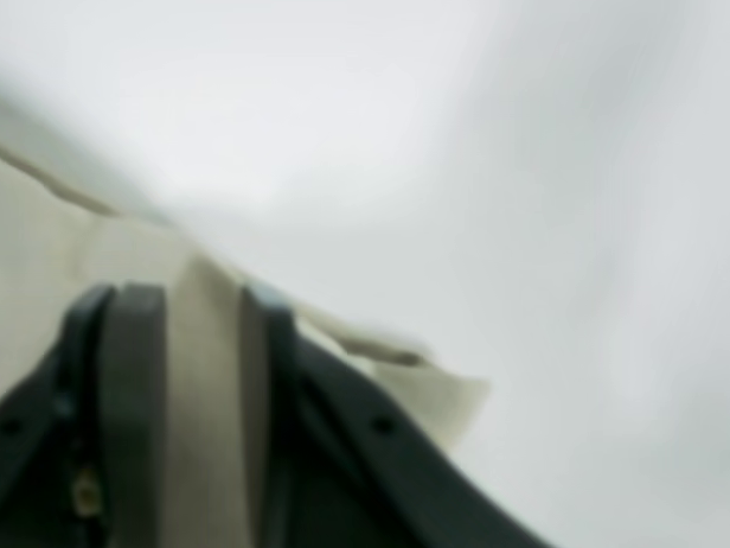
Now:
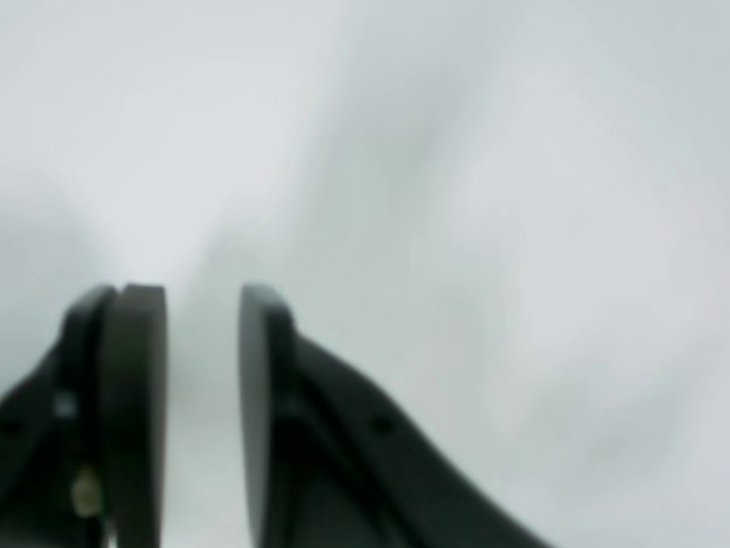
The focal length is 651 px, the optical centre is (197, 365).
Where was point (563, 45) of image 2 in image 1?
[565, 353]
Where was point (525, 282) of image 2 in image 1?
out of view
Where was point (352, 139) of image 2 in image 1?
hidden
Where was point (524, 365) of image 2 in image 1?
out of view
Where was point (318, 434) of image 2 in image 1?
on the gripper
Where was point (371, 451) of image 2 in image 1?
on the gripper
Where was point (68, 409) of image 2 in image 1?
on the gripper
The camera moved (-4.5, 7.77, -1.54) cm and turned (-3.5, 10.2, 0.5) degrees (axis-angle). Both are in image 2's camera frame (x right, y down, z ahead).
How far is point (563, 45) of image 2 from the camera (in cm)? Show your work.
In image 1: (565, 353)
Lens distortion: small
With the camera's turn undone = (565, 353) rotated by (3.5, -10.2, -0.5) degrees = (425, 313)
Parallax in y = 313 − 45 = 268 px
Pixels from centre = 313 − 365 = -52 px
Depth = (focal length × move down − pixels from centre × move ahead) / parallax = (651 × 7.77 − (-52) × (-1.54)) / 268 = (5058.27 − 80.08) / 268 = 4978.19 / 268 = 18.6 cm
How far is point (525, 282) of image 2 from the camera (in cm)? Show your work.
In image 1: out of view, so can't triangulate
Depth by eye ≈ 18.0 cm
